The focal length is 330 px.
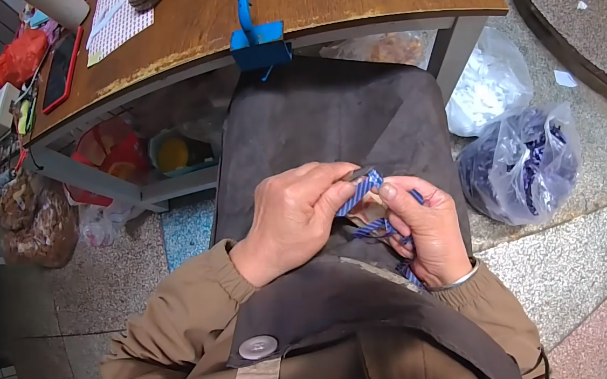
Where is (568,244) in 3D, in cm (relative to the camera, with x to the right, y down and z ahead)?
(86.7, 17.9, 82.8)

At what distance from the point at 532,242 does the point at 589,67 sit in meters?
0.720

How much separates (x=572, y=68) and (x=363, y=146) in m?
1.086

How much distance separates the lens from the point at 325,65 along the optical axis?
515 millimetres

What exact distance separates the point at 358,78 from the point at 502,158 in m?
0.470

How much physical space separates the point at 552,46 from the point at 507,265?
886 millimetres

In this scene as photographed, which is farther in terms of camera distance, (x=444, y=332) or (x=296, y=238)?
(x=296, y=238)

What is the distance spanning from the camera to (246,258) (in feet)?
0.996

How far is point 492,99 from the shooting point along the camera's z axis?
89.1 cm

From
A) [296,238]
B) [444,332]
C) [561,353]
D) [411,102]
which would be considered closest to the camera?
[444,332]

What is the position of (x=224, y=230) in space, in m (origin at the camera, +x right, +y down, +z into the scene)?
(-0.116, 0.058, 0.469)

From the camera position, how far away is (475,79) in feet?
2.920

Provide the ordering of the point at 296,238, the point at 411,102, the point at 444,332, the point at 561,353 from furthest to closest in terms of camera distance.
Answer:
the point at 561,353
the point at 411,102
the point at 296,238
the point at 444,332

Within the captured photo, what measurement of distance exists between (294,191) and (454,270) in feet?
0.552

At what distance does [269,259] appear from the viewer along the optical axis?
29.4 cm

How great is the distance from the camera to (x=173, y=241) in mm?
1133

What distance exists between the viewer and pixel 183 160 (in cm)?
93.6

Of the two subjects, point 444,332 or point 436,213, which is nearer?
point 444,332

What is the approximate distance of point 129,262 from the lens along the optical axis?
1167 mm

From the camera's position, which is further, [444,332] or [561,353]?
[561,353]

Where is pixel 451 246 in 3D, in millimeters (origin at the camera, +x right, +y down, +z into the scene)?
(136, 53, 282)

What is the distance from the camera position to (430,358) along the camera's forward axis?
17.6 centimetres

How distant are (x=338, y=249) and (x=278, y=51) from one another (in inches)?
9.80
